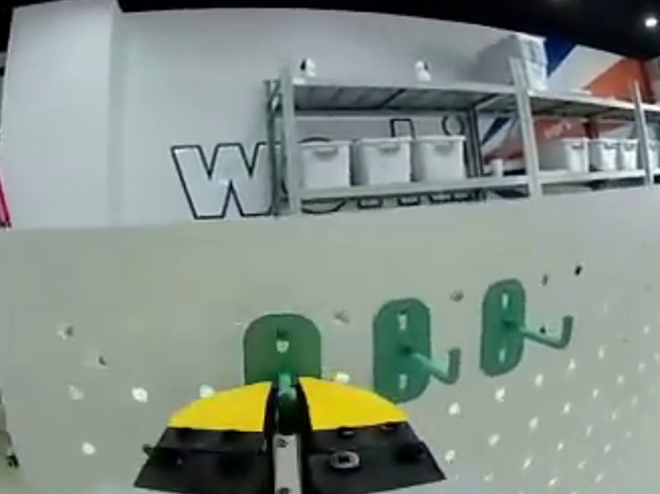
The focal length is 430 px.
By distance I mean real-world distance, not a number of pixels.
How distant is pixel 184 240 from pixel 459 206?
0.359 ft

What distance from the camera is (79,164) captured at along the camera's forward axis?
78.45 inches

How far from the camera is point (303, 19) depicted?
102.66 inches

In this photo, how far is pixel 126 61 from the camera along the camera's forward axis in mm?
2294

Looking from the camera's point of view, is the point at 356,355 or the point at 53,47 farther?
the point at 53,47

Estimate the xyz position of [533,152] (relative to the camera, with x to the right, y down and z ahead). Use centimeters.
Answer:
(125.8, -52.8, 234.9)

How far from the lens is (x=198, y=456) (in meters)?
0.074

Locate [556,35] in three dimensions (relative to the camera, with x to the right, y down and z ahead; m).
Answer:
(2.224, -1.875, 3.273)

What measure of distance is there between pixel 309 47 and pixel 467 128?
1283 mm

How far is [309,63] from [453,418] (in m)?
2.122

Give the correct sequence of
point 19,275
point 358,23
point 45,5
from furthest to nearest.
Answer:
1. point 358,23
2. point 45,5
3. point 19,275

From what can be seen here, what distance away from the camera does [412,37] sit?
2.829m

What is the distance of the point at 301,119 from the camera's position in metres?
2.605

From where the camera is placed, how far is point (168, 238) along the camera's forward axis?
0.143m

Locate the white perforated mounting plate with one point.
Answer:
(588, 355)

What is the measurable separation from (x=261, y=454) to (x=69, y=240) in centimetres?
10.7

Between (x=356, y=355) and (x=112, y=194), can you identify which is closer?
(x=356, y=355)

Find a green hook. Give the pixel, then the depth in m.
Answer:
(281, 347), 0.131 m

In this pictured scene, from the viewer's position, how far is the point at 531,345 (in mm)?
188
